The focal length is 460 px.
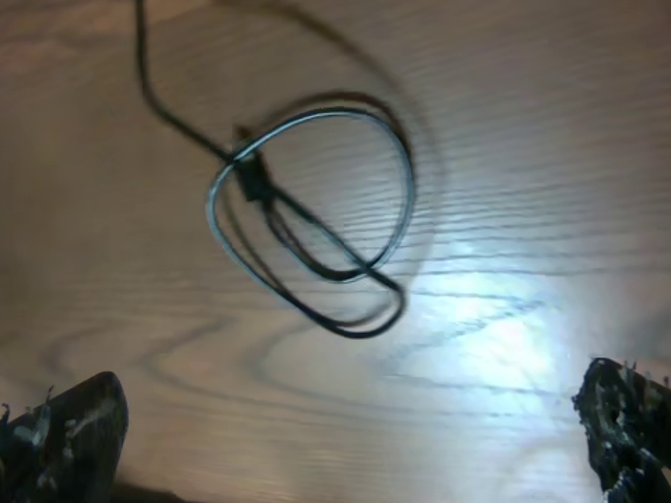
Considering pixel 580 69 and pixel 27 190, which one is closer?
pixel 580 69

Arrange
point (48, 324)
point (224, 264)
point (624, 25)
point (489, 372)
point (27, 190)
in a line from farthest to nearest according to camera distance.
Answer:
point (48, 324) → point (27, 190) → point (224, 264) → point (489, 372) → point (624, 25)

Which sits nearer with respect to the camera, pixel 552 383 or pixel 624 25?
pixel 624 25

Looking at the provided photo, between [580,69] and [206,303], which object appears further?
[206,303]

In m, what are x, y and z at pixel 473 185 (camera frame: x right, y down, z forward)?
(0.067, -0.032, 0.219)

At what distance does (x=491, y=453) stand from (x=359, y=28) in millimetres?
260

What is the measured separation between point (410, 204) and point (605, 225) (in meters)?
0.091

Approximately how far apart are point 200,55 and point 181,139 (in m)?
0.048

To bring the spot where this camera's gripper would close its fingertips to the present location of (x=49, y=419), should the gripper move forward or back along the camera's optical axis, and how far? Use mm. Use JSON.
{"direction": "back", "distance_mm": 22}

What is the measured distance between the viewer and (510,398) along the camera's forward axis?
0.870 ft

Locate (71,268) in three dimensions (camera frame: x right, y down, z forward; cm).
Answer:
(-19.5, 1.3, 33.6)

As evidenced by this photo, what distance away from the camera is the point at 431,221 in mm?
233

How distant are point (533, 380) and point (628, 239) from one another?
95 mm

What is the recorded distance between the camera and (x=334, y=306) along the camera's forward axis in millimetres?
276

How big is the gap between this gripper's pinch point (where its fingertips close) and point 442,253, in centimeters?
15.8

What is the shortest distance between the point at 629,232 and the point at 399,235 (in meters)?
0.107

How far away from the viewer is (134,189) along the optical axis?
0.284 metres

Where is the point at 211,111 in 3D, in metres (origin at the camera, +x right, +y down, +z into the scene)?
(-0.067, -0.076, 0.245)

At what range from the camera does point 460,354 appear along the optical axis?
0.861 ft

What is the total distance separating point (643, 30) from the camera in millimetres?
173

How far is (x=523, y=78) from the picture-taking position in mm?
193

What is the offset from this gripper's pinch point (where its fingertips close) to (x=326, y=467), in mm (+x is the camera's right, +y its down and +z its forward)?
(-7, 129, 249)

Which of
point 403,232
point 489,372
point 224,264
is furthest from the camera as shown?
point 224,264

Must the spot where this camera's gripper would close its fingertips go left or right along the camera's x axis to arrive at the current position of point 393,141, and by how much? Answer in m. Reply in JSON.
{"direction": "right", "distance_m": 0.028}

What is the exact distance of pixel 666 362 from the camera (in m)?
0.226

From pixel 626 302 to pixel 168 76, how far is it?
0.263 metres

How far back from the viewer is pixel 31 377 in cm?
41.8
